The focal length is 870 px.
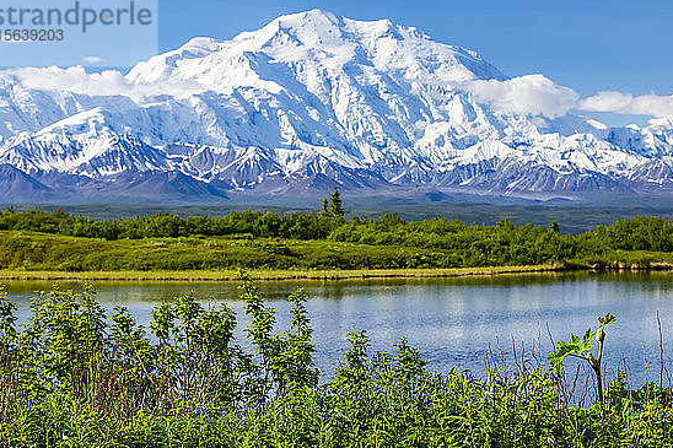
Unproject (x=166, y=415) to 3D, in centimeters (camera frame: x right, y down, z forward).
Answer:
(-272, 307, 1394)

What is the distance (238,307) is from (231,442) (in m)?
38.9

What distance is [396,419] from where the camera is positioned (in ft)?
42.2

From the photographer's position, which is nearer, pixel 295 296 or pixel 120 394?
pixel 120 394

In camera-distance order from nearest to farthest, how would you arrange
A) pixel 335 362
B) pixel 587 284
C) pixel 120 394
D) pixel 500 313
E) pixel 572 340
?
pixel 572 340 → pixel 120 394 → pixel 335 362 → pixel 500 313 → pixel 587 284

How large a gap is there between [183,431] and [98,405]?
398 centimetres

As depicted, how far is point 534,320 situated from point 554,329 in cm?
434

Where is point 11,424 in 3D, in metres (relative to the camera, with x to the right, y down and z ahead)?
(-4.94, 3.05, 13.27)

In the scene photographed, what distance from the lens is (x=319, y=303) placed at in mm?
57987

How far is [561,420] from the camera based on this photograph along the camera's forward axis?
1282 centimetres

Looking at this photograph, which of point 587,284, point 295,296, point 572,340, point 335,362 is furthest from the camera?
point 587,284

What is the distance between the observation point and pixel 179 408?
14678 mm

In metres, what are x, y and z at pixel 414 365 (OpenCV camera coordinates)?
(1.49, 2.70, 16.59)

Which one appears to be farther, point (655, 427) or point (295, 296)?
point (295, 296)

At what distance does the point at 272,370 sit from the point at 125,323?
3.77 meters

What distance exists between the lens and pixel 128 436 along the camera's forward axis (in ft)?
39.9

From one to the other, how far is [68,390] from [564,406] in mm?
9648

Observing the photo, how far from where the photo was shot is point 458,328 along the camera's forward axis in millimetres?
43352

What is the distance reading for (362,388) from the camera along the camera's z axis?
621 inches

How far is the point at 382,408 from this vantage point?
13.3 m

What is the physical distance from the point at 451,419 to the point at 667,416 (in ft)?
10.3

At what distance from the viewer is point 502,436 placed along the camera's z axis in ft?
39.2

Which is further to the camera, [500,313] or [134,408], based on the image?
[500,313]
